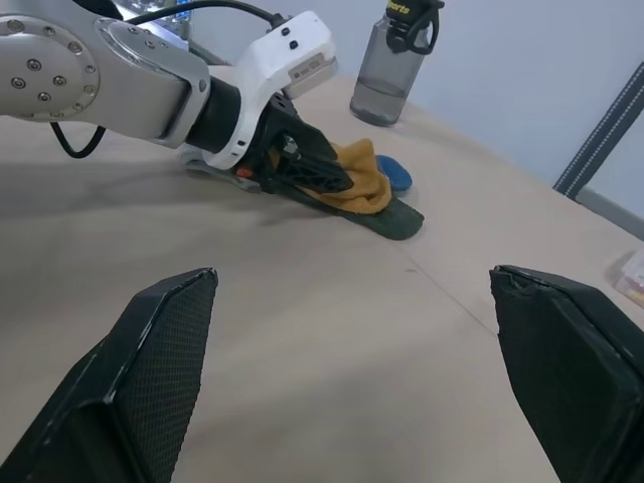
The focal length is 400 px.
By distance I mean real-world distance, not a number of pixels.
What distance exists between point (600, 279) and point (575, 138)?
0.41 m

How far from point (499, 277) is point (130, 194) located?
286 mm

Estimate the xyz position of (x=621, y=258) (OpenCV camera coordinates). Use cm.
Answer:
(36.5, 2.0, 46.4)

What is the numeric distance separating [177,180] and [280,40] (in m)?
0.15

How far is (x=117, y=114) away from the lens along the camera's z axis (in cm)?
23.6

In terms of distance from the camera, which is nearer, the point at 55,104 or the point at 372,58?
the point at 55,104

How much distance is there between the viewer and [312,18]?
0.27 metres

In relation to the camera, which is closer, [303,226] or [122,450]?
[122,450]

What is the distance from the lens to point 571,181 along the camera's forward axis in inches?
28.16

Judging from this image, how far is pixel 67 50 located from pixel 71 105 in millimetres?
29

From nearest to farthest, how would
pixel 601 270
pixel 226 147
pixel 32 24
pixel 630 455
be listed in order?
pixel 630 455, pixel 32 24, pixel 226 147, pixel 601 270

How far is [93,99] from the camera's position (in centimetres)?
21.9

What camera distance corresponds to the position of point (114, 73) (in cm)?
21.7

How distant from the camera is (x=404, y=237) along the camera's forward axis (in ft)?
1.18

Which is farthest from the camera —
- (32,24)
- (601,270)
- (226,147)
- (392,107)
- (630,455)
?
(392,107)

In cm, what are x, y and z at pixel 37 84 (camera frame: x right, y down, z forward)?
(-14.1, -8.1, 20.0)

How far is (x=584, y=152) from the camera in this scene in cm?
69.4

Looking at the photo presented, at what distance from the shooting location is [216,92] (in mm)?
269

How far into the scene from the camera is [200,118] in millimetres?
269

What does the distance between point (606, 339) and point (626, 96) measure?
785mm

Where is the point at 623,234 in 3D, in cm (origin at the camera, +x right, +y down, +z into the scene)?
(41.9, -0.9, 52.8)

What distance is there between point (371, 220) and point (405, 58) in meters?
0.29

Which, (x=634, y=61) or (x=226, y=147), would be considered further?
(x=634, y=61)
